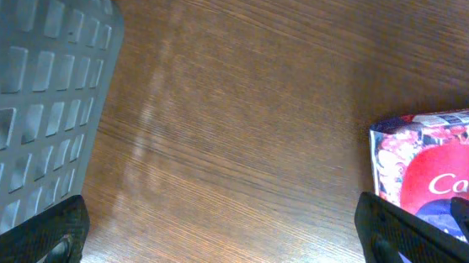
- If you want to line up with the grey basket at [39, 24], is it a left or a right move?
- Left, no doubt.
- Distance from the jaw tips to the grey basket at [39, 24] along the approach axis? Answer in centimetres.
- Approximately 10 cm.
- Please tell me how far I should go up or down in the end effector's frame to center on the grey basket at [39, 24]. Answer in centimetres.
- It's 5 cm up.
